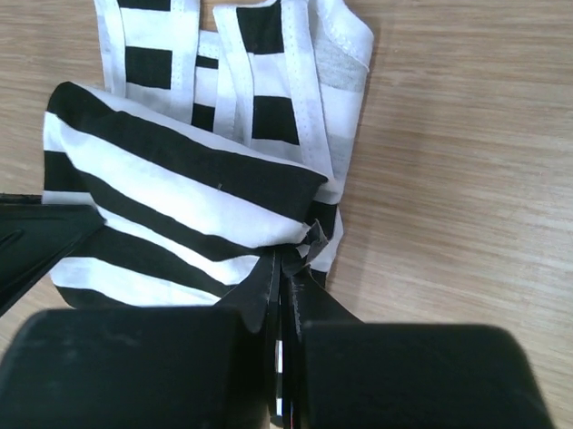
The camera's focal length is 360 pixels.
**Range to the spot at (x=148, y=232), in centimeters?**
17.6cm

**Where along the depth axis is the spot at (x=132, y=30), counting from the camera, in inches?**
7.2in

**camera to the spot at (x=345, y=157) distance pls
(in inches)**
6.2in

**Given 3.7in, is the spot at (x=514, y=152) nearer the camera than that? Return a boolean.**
False

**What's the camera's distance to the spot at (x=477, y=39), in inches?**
5.0in

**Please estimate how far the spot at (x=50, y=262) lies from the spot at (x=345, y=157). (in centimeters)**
15.7cm

